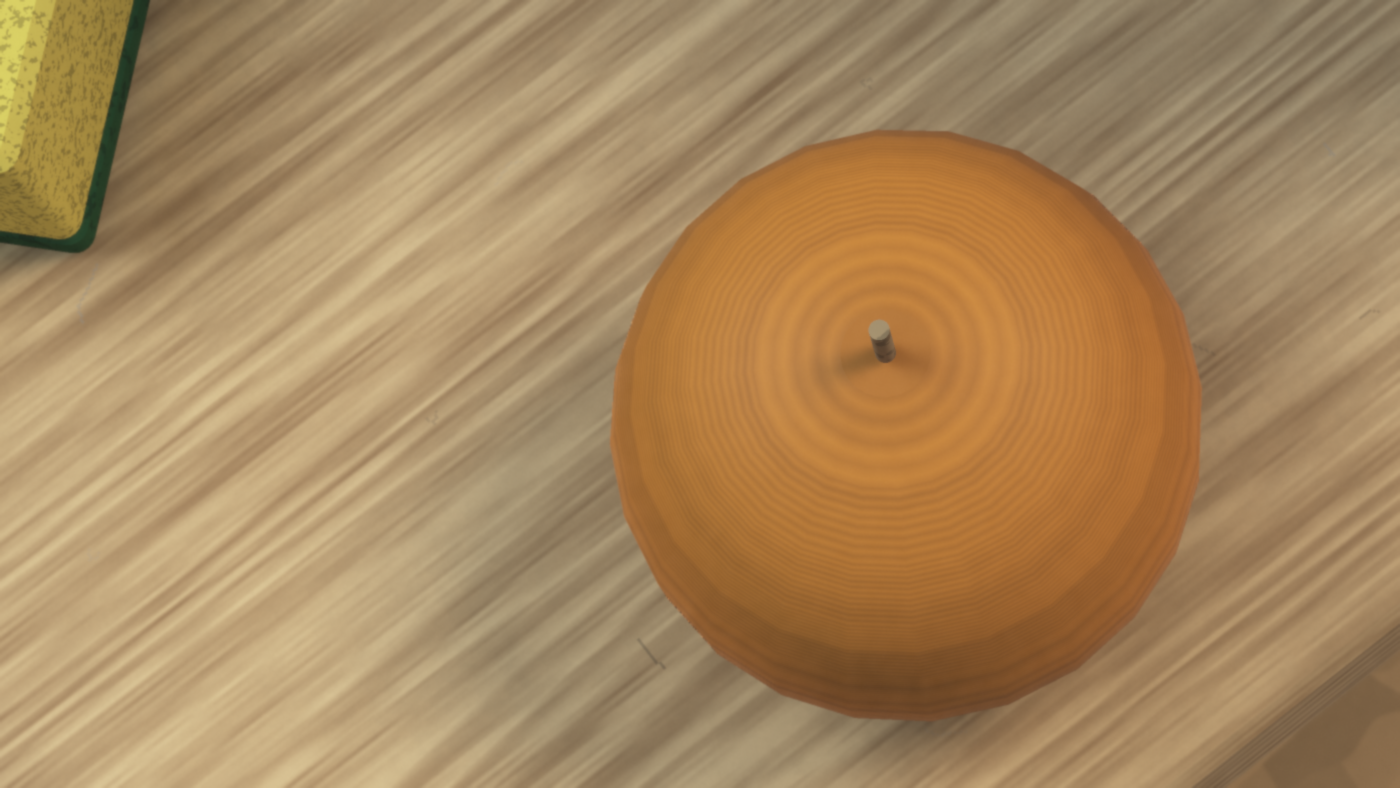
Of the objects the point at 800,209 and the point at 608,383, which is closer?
the point at 800,209

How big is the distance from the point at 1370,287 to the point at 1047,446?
0.086 m

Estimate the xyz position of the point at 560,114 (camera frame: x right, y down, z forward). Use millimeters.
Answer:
(-20, -40, 533)

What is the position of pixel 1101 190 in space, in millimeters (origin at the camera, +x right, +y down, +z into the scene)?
(56, -29, 520)

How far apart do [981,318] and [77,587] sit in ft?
0.488

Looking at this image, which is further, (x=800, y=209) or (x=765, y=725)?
(x=765, y=725)

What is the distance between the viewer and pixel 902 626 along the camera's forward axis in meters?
0.449

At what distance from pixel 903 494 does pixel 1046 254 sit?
0.035 m

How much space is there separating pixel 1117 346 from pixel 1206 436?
0.201 ft

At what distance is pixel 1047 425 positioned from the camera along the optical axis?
44.5 centimetres

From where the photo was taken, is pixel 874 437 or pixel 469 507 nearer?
pixel 874 437

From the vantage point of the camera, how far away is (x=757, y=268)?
0.454 meters

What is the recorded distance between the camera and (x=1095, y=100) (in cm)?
52.3

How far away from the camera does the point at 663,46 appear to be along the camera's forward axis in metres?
0.533

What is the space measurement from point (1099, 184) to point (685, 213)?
59 millimetres

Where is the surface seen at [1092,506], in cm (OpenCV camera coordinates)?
(4.7, 1.4, 44.9)

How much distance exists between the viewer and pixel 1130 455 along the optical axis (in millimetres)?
451

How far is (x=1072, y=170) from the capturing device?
0.521 metres

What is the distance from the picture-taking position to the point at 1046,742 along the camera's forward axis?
50.1cm

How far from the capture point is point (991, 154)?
18.34 inches

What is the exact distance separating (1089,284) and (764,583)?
0.054m
